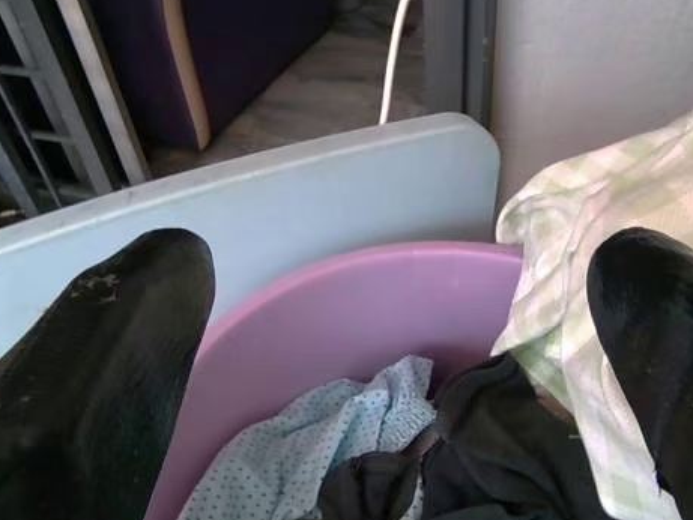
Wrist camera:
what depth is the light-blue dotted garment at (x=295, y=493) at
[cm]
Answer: 36.8 cm.
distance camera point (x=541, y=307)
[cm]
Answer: 30.1 cm.
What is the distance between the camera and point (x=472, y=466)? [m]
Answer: 0.332 m.
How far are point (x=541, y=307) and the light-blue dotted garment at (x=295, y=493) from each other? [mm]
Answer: 186 mm.
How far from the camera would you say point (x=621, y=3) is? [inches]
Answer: 26.1 in.
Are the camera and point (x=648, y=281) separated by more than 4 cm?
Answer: Yes.
